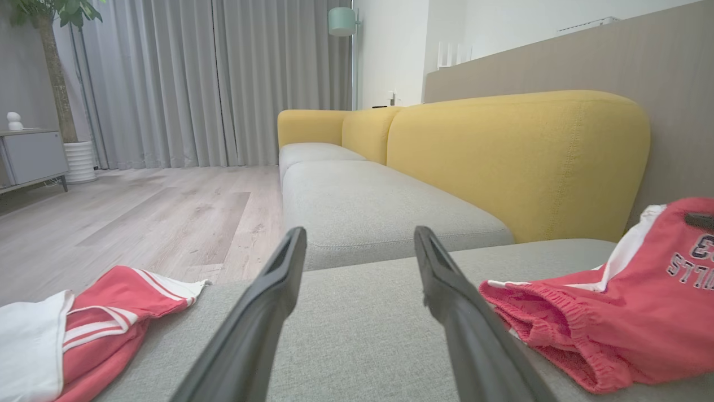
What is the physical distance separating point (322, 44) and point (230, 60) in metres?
1.067

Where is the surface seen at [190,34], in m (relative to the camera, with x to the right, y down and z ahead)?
(-1.776, -1.778, 2.954)

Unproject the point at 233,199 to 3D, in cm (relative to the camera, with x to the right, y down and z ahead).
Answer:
(-89.3, -0.9, 199.9)

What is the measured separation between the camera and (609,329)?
0.201 m

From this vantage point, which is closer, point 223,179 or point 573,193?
point 573,193

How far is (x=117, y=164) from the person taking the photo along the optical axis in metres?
3.039

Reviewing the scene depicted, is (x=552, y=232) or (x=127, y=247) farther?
(x=127, y=247)

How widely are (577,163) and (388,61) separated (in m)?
2.067

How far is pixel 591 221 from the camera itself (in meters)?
0.673

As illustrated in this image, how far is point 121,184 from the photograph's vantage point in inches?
93.74

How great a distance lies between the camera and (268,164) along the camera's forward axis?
3.511 meters

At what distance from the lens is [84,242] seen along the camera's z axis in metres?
1.284

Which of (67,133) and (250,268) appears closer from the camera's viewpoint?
(250,268)

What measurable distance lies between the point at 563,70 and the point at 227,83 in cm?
324.5

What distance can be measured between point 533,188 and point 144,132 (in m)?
3.739

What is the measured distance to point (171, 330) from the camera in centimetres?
26.9

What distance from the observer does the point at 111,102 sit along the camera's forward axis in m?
2.896

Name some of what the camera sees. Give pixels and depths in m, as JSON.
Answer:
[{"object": "shorts", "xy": [612, 313], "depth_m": 0.212}]
